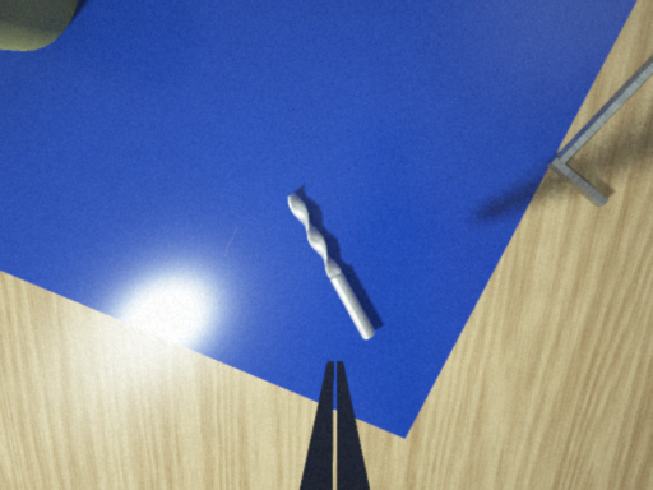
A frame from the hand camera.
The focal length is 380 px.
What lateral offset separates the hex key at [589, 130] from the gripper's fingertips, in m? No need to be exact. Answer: right by 0.10 m
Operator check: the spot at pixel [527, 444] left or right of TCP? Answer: right
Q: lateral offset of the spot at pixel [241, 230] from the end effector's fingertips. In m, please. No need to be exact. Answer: left by 0.04 m
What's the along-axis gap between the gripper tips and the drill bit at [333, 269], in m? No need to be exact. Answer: ~0.06 m
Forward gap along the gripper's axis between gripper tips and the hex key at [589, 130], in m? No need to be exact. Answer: ~0.05 m
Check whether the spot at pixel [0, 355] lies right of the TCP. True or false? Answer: false
